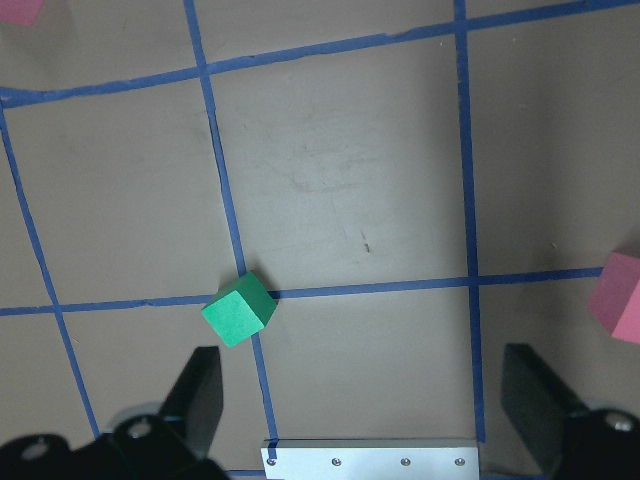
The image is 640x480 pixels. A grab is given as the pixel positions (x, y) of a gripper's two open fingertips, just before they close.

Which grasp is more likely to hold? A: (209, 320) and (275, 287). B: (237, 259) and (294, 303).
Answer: A

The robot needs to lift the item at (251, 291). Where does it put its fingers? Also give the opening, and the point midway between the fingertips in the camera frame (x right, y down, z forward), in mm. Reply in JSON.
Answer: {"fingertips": [[207, 289], [278, 322]], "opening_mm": 82, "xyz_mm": [-89, 70, 490]}

